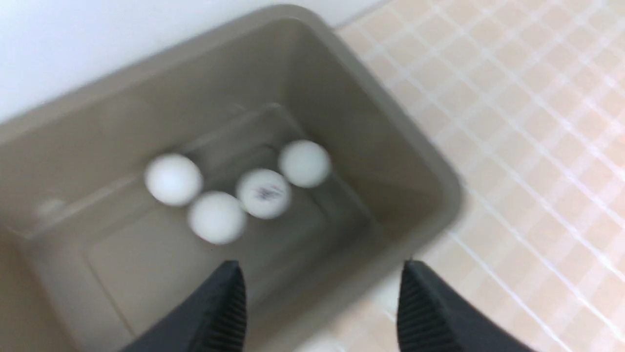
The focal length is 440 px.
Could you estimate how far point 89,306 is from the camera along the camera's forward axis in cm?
32.1

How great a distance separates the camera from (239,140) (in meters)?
0.396

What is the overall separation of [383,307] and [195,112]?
22.1 centimetres

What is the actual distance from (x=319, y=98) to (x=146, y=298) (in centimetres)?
21.0

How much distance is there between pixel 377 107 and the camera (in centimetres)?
33.2

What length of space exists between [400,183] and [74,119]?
9.26 inches

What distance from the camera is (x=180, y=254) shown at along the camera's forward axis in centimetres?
34.7

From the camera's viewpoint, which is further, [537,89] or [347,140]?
[537,89]

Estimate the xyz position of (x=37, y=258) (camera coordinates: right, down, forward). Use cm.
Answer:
(-20.5, 5.7, 32.8)

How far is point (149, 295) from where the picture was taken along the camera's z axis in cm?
33.2

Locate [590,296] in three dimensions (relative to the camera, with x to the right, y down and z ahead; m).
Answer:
(0.248, 0.103, 0.399)

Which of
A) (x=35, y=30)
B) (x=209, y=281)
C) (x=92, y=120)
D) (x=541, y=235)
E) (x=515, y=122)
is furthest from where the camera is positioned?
(x=515, y=122)

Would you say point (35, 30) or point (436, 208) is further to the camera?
point (436, 208)

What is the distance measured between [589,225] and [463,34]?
0.240 meters

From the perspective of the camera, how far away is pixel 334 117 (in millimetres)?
374

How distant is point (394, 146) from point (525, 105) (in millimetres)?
220

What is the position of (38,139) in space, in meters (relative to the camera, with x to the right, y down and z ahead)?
(-0.174, -0.027, 0.279)

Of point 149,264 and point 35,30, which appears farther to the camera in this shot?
point 149,264

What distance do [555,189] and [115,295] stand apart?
40.7cm

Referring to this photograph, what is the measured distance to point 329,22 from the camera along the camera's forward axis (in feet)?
1.495

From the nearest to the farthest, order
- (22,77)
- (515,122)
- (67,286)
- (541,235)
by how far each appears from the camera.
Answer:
1. (22,77)
2. (67,286)
3. (541,235)
4. (515,122)

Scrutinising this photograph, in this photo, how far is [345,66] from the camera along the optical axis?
339 mm

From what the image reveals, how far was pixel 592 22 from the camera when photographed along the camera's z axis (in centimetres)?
54.4
